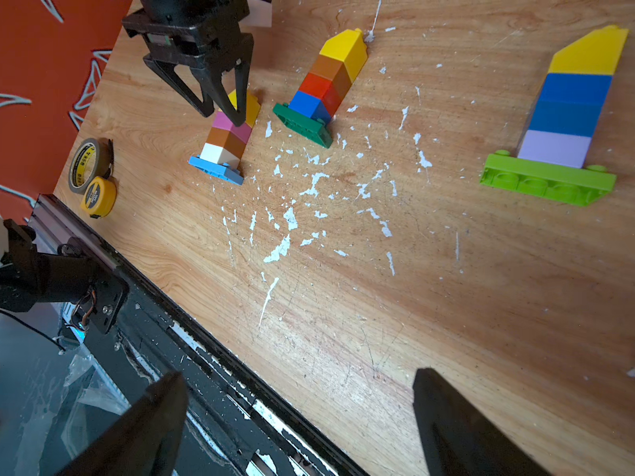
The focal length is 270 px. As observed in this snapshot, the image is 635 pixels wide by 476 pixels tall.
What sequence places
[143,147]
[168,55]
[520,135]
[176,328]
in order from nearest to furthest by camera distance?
[520,135] → [168,55] → [176,328] → [143,147]

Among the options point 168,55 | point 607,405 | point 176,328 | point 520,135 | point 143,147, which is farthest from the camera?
point 143,147

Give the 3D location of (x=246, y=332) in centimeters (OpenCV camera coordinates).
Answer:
(-7.6, 9.2, 27.8)

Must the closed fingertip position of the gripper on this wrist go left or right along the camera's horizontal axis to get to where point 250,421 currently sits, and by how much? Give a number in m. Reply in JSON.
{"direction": "left", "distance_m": 0.060}

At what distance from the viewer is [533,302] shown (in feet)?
0.641

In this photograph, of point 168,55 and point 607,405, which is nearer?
point 607,405

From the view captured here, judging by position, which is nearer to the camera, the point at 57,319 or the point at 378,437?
the point at 378,437

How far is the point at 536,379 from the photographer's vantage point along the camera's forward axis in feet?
0.617

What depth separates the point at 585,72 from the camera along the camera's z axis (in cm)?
18.0

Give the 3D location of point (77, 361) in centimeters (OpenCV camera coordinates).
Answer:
(-36.3, 17.4, 38.2)

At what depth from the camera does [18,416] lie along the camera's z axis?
1.367 feet

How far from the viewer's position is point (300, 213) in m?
0.277

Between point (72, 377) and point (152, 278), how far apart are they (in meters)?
0.208

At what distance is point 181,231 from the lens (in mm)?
342

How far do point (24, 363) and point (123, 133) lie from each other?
1.374ft

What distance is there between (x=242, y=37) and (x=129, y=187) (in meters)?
0.295

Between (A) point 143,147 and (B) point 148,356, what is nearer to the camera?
(B) point 148,356

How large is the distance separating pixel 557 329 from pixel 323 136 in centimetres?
22.5

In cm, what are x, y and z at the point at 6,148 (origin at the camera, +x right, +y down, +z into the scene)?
(-62.4, -16.7, 48.4)

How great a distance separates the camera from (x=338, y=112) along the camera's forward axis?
0.282m

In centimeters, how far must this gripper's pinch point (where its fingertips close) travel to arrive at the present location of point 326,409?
16.6

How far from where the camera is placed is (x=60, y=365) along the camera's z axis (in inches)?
15.65

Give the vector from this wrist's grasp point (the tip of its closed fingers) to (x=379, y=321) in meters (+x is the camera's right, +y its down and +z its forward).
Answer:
(0.057, 0.017, 0.135)

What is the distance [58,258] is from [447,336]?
49.3cm

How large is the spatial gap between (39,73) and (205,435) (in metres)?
0.702

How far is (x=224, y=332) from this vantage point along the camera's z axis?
288 millimetres

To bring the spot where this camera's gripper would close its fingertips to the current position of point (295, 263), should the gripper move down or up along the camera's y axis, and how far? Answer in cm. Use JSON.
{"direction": "up", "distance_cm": 2.5}
